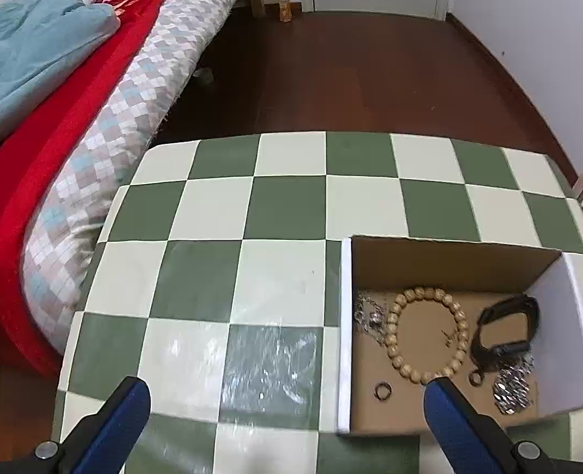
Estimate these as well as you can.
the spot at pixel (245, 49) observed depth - 60 inches
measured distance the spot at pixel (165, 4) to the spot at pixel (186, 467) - 42 inches
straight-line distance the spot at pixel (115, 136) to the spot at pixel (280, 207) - 12 inches
